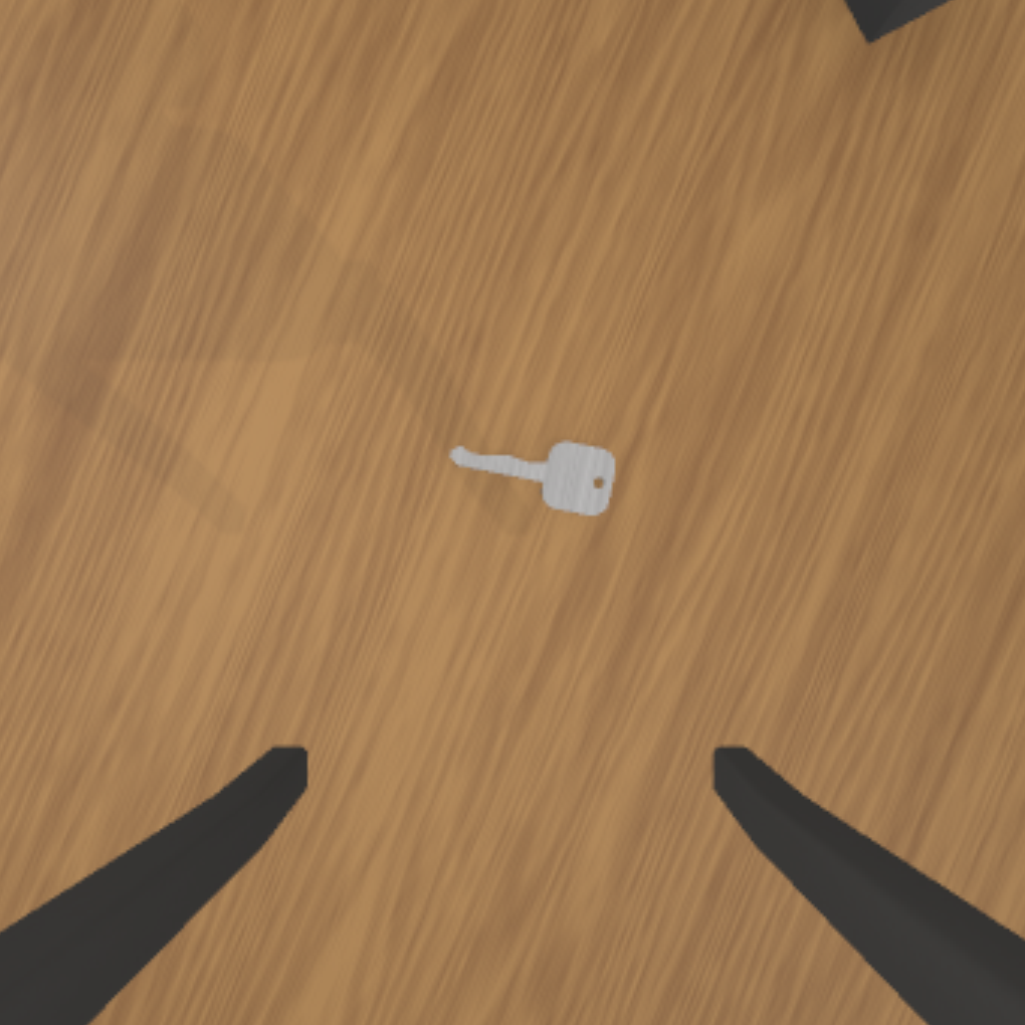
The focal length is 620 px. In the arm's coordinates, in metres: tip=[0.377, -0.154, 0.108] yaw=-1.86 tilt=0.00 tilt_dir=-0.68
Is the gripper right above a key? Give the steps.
Key: at (556, 474)
Spot straight below the gripper: (511, 669)
Error right in the picture ≈ 0.015 m
Error up in the picture ≈ 0.068 m
Picture right, in the arm's axes = (cos(yaw), sin(yaw)) = (cos(-1.86), sin(-1.86)) = (-0.285, -0.958)
Picture up, in the arm's axes = (-sin(yaw), cos(yaw)) = (0.958, -0.285)
Move = error right × picture right + error up × picture up = 0.015 × (-0.285, -0.958) + 0.068 × (0.958, -0.285) = (0.061, -0.034) m
Goal = tip + move = (0.377, -0.154) + (0.061, -0.034) = (0.438, -0.188) m
Length of the move = √(0.061² + (-0.034)²) = 0.070 m
Lined up (within 0.02 m)? 0.070 ≥ 0.02, so no
